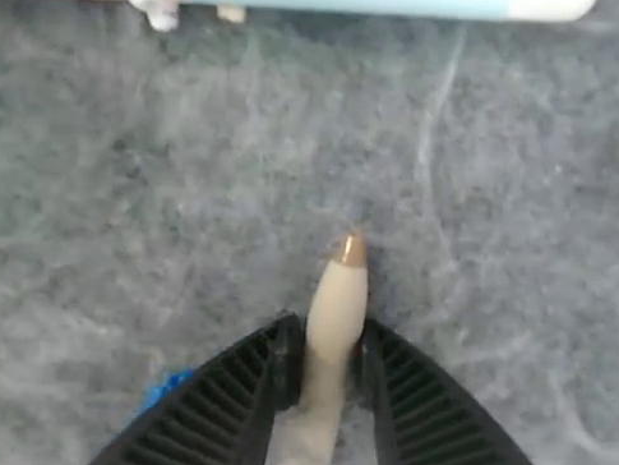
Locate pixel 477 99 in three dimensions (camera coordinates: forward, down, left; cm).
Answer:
(10.7, -2.5, -3.2)

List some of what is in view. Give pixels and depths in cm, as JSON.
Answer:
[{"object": "desk", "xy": [566, 258], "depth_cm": 10.9}]

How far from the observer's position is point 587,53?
0.337ft

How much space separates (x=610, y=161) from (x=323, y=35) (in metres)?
0.059

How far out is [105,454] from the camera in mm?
88

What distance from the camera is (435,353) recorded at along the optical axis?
4.57 inches

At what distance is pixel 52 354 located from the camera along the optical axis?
0.128 meters

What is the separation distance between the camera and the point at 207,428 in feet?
0.311

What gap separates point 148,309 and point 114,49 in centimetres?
5.3

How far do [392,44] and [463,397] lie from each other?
0.217 ft

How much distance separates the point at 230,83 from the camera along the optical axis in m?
0.114

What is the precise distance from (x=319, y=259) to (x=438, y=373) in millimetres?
32

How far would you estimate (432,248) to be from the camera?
0.369 ft

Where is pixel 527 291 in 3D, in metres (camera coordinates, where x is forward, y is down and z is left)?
(0.111, 0.012, -0.043)

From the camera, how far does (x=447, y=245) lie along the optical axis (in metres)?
0.112
